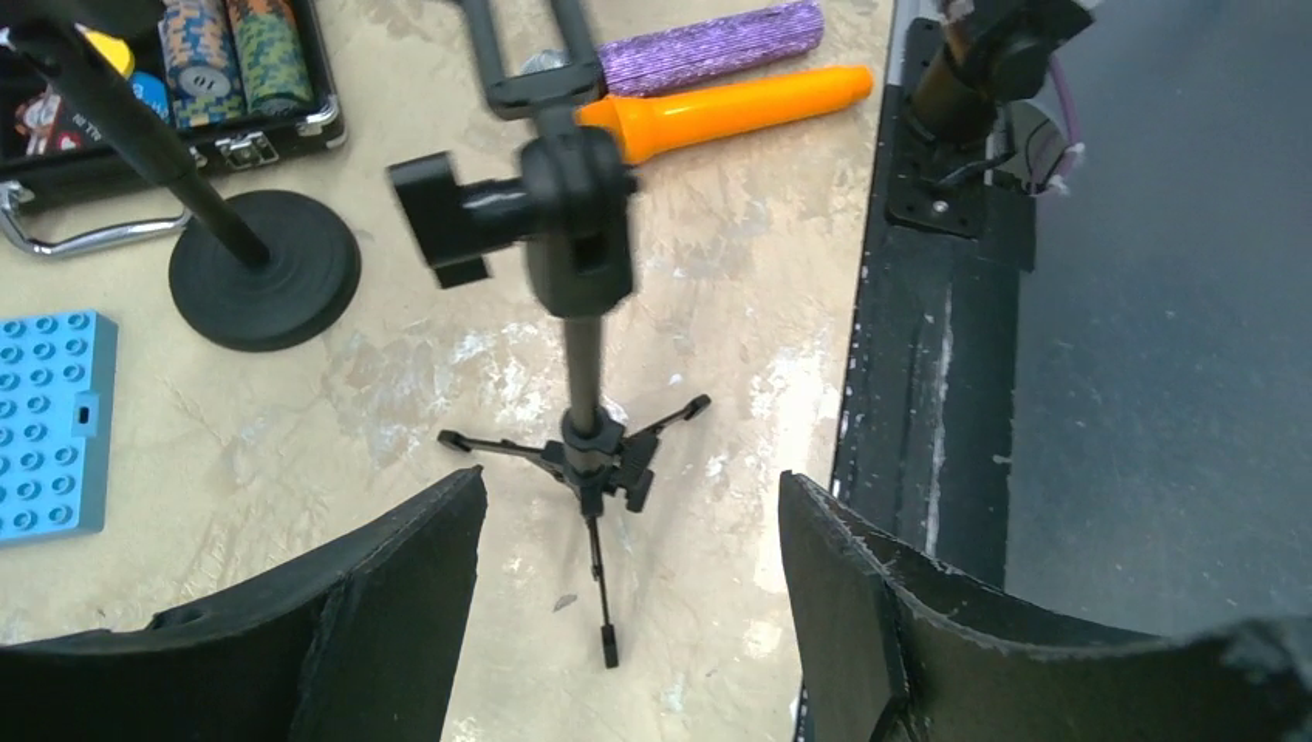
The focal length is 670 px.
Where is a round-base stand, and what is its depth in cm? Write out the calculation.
Position in the image: (262, 308)
Edges: (185, 318), (345, 225)
Size in pixels = √((345 - 185)² + (318 - 225)²) = 185 px
Actual size ≈ 10.8 cm
Distance = focal length · actual size / size in pixels = 670 · 10.8 / 185 = 39.1 cm
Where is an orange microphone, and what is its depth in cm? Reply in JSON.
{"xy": [658, 124], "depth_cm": 44.8}
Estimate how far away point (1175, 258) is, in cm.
49.1
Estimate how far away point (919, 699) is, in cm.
7.0
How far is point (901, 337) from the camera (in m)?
0.45
